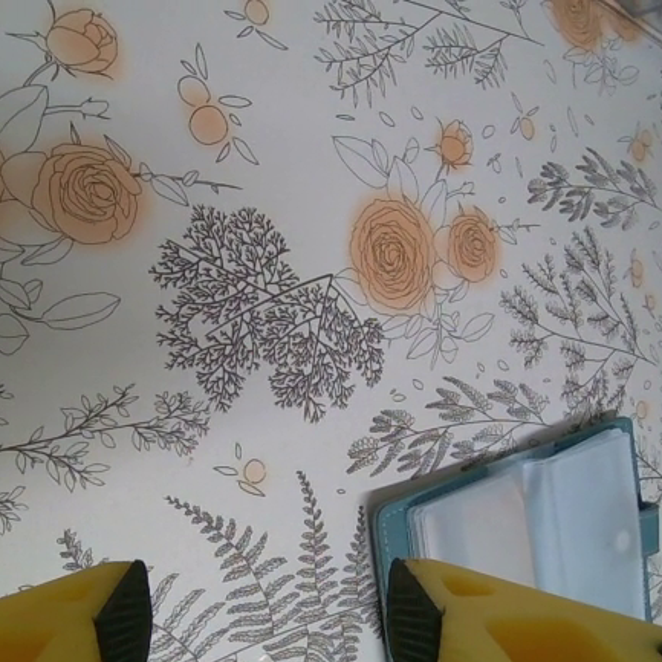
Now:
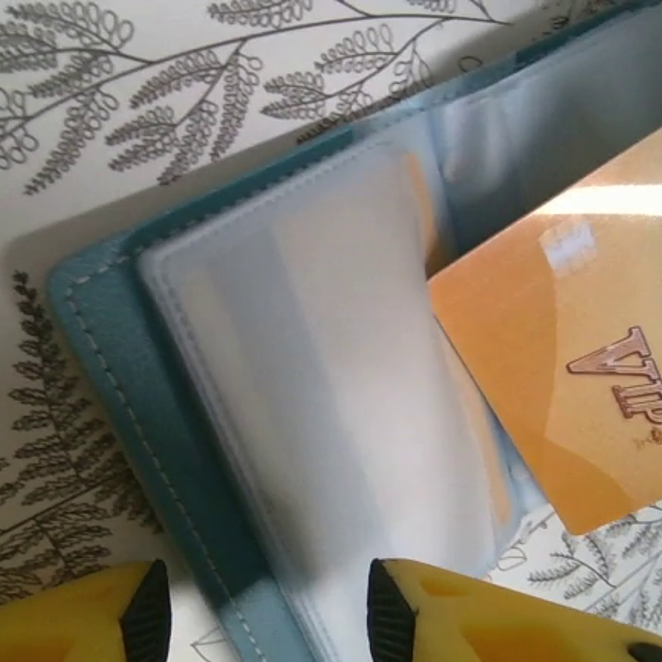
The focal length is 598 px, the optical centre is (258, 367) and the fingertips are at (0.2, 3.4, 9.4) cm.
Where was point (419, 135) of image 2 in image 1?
[513, 475]
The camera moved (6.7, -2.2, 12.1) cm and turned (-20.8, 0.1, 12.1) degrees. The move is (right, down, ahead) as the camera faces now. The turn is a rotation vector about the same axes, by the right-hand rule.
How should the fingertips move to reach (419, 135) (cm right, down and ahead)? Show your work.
Same point in image 1: (513, 475)
Lens distortion: small
Corrected for the turn = (513, 475) rotated by (20.8, -0.1, -12.1) degrees = (510, 200)
Parallax in x = 510 - 419 = 91 px
Pixels from centre = 510 - 258 = 252 px
Depth = (focal length × move right - pixels from centre × move ahead) / parallax = (598 × 6.7 - 252 × 12.1) / 91 = (4006.6 - 3049.2) / 91 = 957.4 / 91 = 10.5 cm
Right of the camera = (x - centre x) × depth / focal length = (419 - 258) × 10.5 / 598 = 2.8 cm
Down from the camera = (y - centre y) × depth / focal length = (135 - 367) × 10.5 / 598 = -4.1 cm
Offset = (right, down, depth) - fingertips = (2.8, -4.1, 10.5) - (0.2, 3.4, 9.4) = (2.6, -7.5, 1.1) cm
Would closing now pinch that exact spot? no
